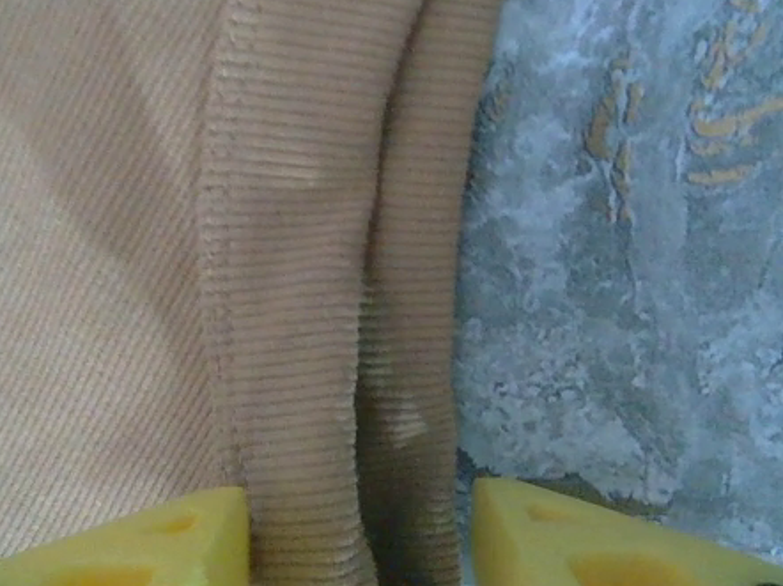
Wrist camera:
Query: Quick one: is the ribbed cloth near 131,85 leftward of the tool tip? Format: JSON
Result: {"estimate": true}
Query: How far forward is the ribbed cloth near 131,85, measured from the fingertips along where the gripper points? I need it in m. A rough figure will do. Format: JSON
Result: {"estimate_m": 0.03}
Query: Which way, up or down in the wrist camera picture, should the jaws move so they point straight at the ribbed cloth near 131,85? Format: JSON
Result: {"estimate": "up"}
